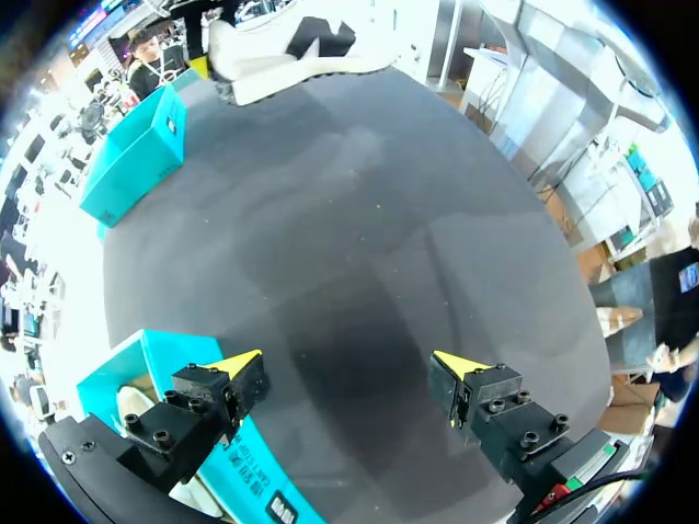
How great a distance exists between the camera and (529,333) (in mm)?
271

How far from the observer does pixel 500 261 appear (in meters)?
0.310

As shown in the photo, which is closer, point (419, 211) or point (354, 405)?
point (354, 405)

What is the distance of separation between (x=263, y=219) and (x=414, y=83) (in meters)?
0.537

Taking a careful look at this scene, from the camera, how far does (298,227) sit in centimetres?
33.7

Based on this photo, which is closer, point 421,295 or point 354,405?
point 354,405

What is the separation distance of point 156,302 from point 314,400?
1.063 feet

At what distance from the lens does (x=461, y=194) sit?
350 millimetres

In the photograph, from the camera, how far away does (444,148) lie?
38.5 centimetres

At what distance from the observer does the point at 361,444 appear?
9.29 inches

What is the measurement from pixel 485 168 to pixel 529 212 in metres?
0.121

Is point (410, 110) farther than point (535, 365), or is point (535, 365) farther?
point (410, 110)

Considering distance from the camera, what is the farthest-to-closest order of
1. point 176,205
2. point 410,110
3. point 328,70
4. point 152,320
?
1. point 410,110
2. point 176,205
3. point 152,320
4. point 328,70

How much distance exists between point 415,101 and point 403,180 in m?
0.271

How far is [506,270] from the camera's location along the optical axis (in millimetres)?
306

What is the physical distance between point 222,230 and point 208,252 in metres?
0.043

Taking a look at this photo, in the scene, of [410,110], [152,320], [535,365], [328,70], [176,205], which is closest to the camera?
[328,70]

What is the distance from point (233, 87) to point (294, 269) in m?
0.252

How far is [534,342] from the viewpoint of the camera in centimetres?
26.6

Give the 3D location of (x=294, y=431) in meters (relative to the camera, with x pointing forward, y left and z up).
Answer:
(0.243, 0.074, -0.225)

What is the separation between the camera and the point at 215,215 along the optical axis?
1.156 ft

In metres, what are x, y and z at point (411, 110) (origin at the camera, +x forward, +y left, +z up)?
(0.428, -0.139, 0.342)

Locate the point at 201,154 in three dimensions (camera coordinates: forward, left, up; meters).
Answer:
(0.412, 0.341, 0.251)
